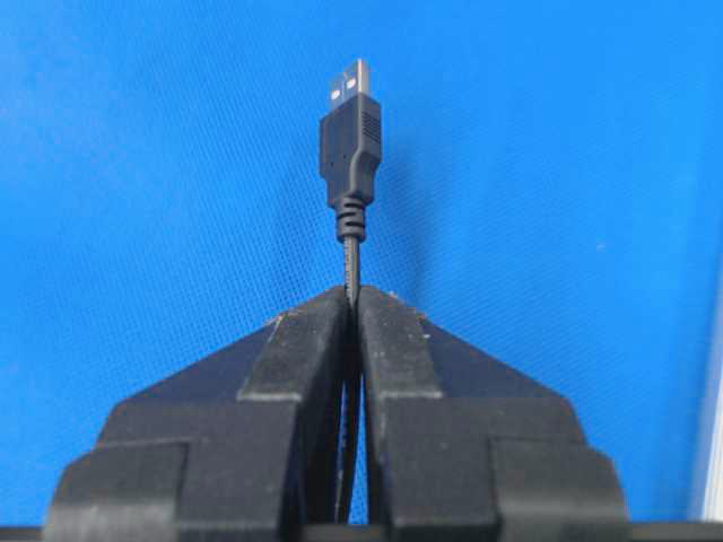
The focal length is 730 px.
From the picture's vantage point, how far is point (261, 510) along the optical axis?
0.06m

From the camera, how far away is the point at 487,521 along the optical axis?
2.56 inches

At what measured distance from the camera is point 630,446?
0.17m

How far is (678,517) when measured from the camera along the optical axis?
0.17 meters

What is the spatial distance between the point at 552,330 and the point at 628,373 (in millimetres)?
20

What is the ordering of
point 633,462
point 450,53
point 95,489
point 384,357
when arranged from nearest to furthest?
point 95,489 < point 384,357 < point 633,462 < point 450,53

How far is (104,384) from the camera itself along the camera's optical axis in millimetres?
171

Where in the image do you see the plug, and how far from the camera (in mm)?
(351,129), 166 mm

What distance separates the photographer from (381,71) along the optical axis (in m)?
0.19

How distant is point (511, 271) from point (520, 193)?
2.1 cm

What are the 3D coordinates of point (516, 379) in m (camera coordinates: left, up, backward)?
(-0.020, -0.012, -0.091)

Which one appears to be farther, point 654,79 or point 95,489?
point 654,79

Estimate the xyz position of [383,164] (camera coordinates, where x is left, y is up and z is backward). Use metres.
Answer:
(-0.007, 0.030, -0.186)

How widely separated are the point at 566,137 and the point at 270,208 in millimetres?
79

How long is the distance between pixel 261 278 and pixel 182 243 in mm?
21

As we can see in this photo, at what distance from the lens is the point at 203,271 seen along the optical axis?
0.18 m

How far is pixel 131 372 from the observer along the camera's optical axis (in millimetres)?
172
